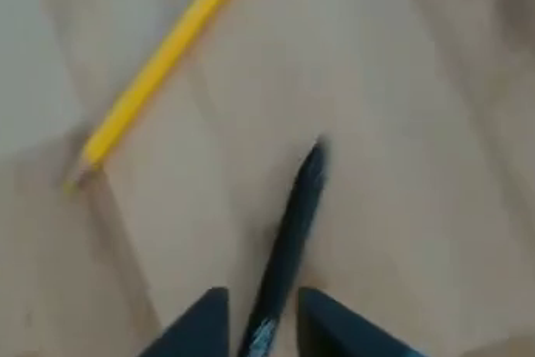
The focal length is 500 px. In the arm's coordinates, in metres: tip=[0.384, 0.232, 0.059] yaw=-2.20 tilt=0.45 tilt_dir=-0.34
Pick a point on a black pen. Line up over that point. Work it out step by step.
Black pen: pixel (277, 260)
Going straight down, the gripper lands at: (276, 290)
Gap right in the picture ≈ 0.000 m
Gap up in the picture ≈ 0.010 m
Picture right, in the arm's axes = (cos(yaw), sin(yaw)) = (cos(-2.20), sin(-2.20)) = (-0.589, -0.808)
Picture up, in the arm's axes = (-sin(yaw), cos(yaw)) = (0.808, -0.589)
Move = gap right × picture right + gap up × picture up = 0.000 × (-0.589, -0.808) + 0.010 × (0.808, -0.589) = (0.008, -0.006) m
New position = tip + move = (0.384, 0.232) + (0.008, -0.006) = (0.392, 0.226) m
Distance to move = √(0.008² + (-0.006)²) = 0.010 m
Lined up already (within 0.02 m)? 0.010 < 0.02, so yes
